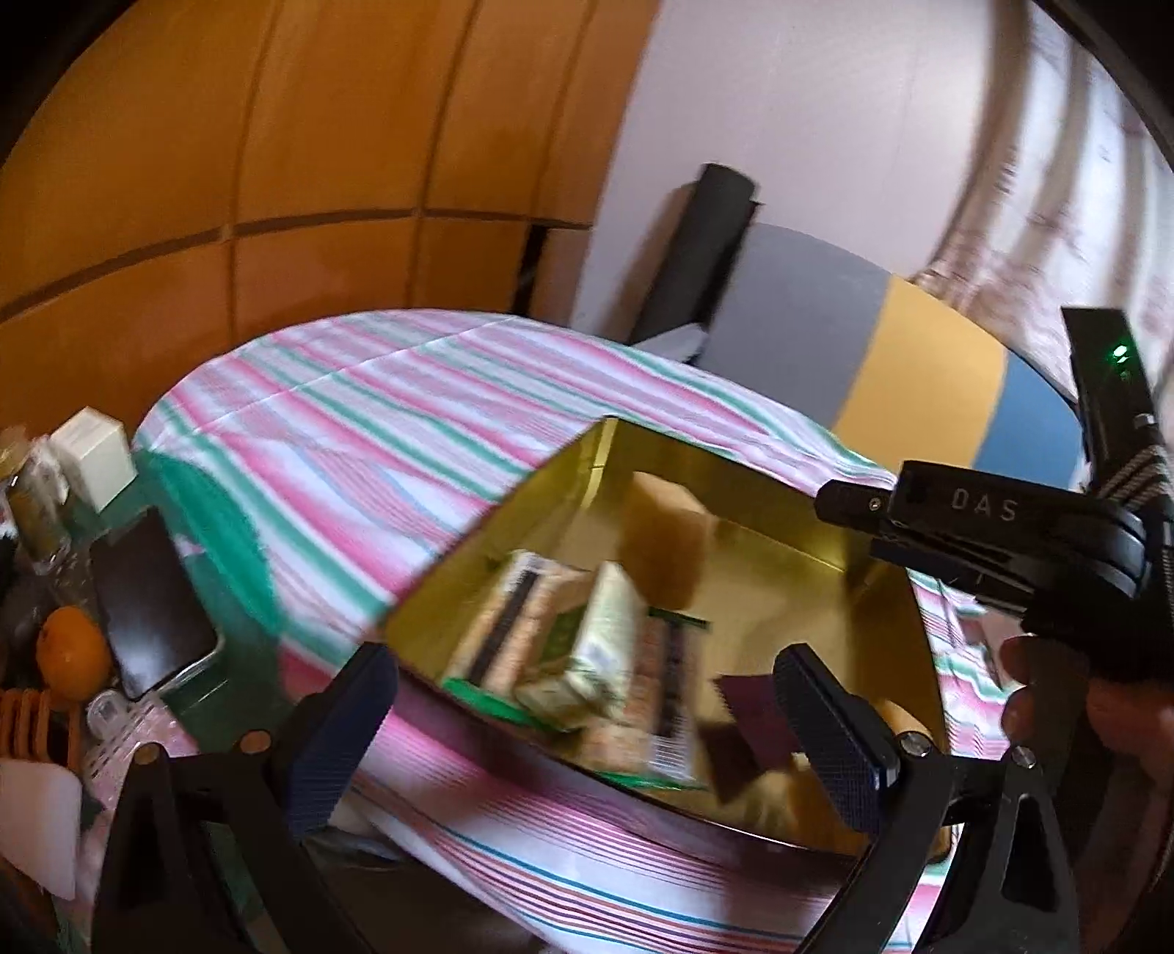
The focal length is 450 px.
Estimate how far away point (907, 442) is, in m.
0.858
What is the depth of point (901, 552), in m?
0.175
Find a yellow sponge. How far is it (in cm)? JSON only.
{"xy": [666, 534], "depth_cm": 25.3}
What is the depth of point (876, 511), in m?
0.140
